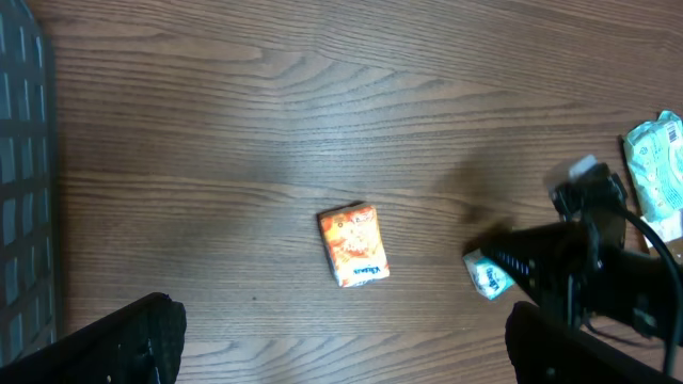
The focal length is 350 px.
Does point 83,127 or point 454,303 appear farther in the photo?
point 454,303

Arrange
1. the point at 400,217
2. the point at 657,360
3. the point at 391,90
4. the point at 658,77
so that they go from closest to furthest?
the point at 391,90
the point at 400,217
the point at 658,77
the point at 657,360

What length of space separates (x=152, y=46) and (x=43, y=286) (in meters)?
0.205

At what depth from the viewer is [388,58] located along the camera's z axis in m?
0.341

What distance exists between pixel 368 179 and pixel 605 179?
0.649 ft

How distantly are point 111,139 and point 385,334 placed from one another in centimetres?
33.3

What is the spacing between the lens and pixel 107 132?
290 mm

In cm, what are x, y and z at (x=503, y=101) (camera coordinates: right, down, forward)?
(17.6, -10.0, 38.0)

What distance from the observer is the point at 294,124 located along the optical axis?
0.328 metres

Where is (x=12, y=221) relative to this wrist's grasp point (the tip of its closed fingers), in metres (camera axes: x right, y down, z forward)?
(-0.197, -0.017, 0.110)

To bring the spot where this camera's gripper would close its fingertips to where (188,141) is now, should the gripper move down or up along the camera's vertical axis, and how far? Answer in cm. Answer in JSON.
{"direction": "up", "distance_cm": 8.0}

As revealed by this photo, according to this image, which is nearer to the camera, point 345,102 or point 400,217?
point 345,102

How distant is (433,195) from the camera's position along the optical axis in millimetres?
376

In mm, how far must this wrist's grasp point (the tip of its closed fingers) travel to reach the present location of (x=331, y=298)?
280

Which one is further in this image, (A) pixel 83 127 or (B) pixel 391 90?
(B) pixel 391 90

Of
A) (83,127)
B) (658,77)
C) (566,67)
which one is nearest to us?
(83,127)

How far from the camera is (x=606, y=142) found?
425mm

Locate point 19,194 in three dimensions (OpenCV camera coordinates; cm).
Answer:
(-20.2, 0.1, 21.4)

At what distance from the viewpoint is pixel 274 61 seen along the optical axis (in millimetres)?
315

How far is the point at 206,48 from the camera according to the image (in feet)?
0.983

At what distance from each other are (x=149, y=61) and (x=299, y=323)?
0.927 ft

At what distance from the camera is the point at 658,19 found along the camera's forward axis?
0.416 metres

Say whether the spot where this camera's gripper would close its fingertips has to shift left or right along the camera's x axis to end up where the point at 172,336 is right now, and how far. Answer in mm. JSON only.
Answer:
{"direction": "left", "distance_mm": 47}

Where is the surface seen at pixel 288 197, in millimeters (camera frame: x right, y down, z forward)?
(-53, 5, 337)

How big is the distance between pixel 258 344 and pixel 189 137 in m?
0.215

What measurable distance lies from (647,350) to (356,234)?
1.640 feet

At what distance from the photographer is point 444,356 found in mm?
413
